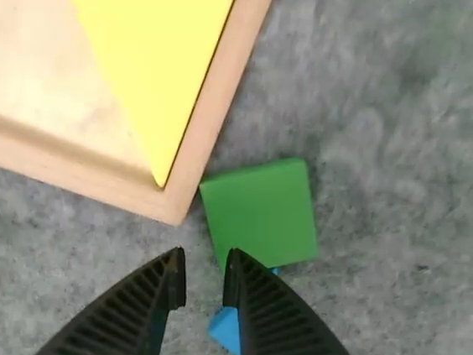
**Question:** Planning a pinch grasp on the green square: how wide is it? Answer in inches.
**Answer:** Around 1.4 in across.

